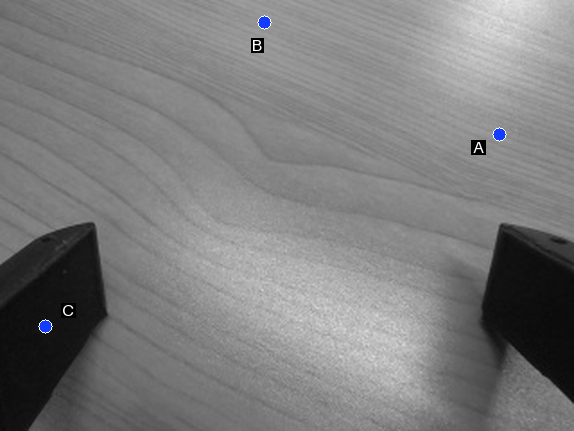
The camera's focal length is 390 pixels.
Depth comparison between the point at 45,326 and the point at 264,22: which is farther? point at 264,22
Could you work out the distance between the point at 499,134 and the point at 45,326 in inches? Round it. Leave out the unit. 5
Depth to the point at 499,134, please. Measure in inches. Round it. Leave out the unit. 5
